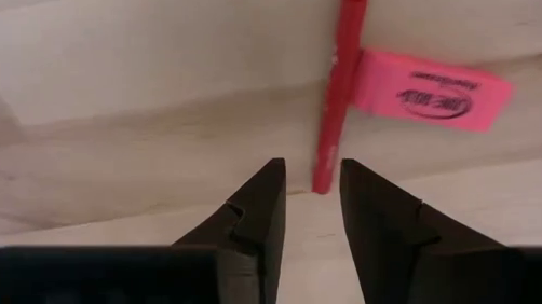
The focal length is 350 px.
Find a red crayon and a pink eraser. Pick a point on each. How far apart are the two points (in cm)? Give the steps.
Red crayon: at (339, 78), depth ≈ 11.1 cm
Pink eraser: at (432, 95), depth ≈ 11.2 cm
Offset in the image plane ≈ 3.0 cm
Depth offset = 11.2 - 11.1 = 0.1 cm
Total distance = sqrt(offset in the image plane^2 + depth offset^2) = sqrt(3.0^2 + 0.1^2) = 3.0 cm
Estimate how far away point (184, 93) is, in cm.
11.7
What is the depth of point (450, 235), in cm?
6.2
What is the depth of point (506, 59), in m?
0.11
